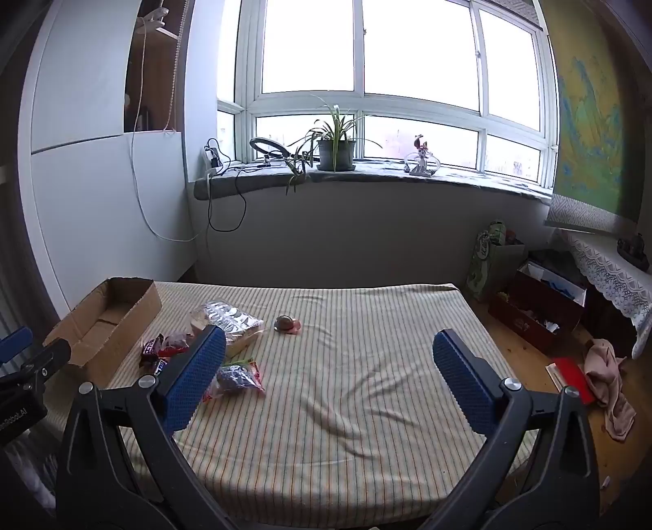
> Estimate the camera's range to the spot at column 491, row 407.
around 6 cm
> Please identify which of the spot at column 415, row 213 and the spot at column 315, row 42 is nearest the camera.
the spot at column 415, row 213
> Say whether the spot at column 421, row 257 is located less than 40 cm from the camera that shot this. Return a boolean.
false
